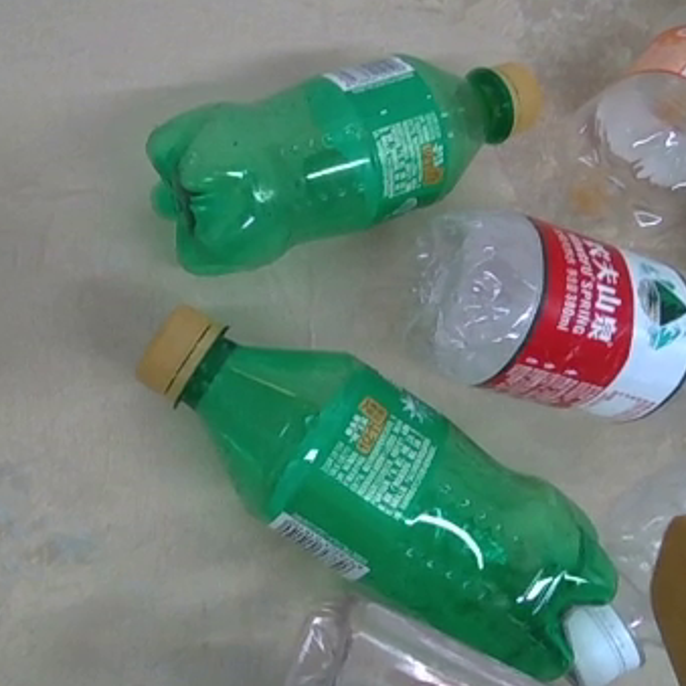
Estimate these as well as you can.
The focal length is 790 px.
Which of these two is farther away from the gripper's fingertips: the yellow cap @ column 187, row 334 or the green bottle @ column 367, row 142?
The green bottle.
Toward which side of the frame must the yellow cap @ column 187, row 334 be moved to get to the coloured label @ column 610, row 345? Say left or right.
Right.
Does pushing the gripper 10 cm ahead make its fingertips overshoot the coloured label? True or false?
False.
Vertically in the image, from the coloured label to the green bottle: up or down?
Up.
